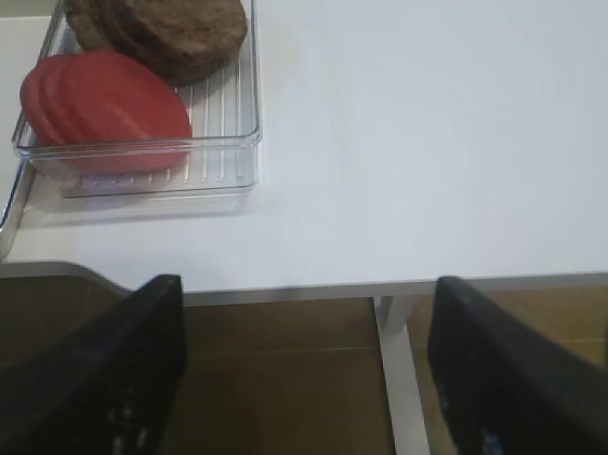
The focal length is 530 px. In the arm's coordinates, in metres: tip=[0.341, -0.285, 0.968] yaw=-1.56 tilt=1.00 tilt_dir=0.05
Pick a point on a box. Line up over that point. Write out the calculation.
Box: at (233, 137)
Where the gripper would land: (327, 453)
Gap right in the image: about -0.050 m
Gap up in the image: about 0.165 m
Image right, in the arm's axes = (cos(yaw), sin(yaw)) = (cos(-1.56), sin(-1.56)) = (0.011, -1.000)
Image up, in the arm's axes = (-sin(yaw), cos(yaw)) = (1.000, 0.011)
Move = gap right * image right + gap up * image up = -0.050 * (0.011, -1.000) + 0.165 * (1.000, 0.011) = (0.164, 0.052) m
Target = tip + move = (0.341, -0.285) + (0.164, 0.052) = (0.505, -0.233) m
Distance to move = sqrt(0.164^2 + 0.052^2) = 0.172 m
Already lined up (within 0.02 m)? 0.172 >= 0.02, so no
